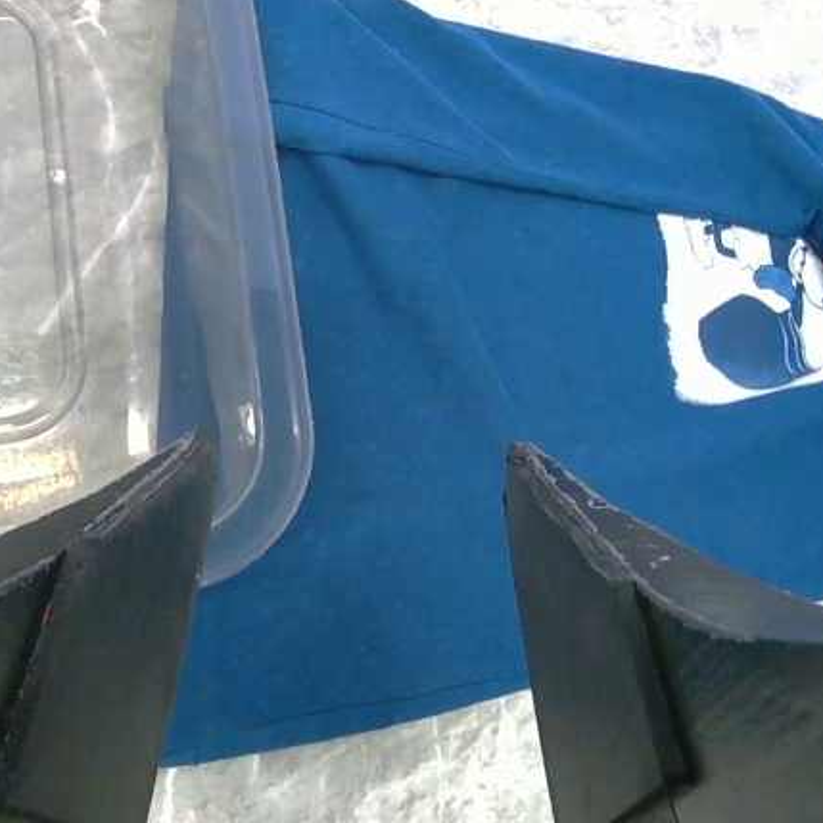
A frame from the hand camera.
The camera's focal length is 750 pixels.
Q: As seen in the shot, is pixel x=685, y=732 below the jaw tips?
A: Yes
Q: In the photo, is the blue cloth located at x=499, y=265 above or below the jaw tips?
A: Above
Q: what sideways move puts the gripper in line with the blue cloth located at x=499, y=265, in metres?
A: Right 0.057 metres
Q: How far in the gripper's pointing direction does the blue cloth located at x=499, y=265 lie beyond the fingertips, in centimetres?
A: 18.8 centimetres
